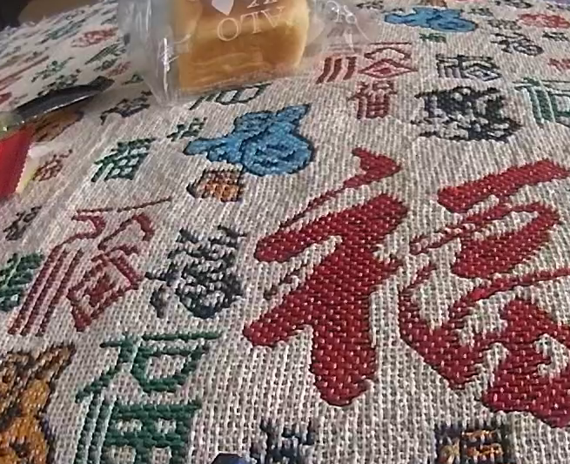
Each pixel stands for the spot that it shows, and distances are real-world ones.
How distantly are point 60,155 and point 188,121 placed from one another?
0.075 metres

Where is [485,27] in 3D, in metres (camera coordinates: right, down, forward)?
(0.124, -0.141, 0.324)

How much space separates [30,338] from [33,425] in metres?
0.038

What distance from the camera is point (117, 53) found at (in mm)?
405

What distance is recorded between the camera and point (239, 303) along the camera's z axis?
0.165m

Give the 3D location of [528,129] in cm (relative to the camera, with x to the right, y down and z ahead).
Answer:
(10.5, -4.9, 21.9)

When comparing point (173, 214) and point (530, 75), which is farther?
point (530, 75)

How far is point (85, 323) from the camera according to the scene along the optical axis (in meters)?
0.172

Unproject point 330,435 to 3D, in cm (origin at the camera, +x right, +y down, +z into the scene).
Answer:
(1.0, 4.9, 12.5)

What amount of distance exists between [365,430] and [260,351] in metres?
0.039

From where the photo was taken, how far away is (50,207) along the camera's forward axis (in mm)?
236

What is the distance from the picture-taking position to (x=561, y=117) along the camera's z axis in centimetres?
22.4

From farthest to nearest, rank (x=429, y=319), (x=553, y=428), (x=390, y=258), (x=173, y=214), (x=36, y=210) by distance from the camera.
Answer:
1. (x=36, y=210)
2. (x=173, y=214)
3. (x=390, y=258)
4. (x=429, y=319)
5. (x=553, y=428)

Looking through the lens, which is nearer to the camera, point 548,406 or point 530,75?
point 548,406

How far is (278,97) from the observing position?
0.898 feet

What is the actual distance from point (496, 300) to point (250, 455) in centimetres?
8.3

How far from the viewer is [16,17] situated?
3.024 meters

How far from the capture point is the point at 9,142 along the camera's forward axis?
229 millimetres

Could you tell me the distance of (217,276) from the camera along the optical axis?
17.7 cm

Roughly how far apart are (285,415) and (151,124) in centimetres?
19.5

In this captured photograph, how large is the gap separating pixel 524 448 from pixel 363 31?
0.293 m

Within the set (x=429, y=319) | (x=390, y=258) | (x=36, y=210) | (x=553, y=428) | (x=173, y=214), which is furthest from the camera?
(x=36, y=210)
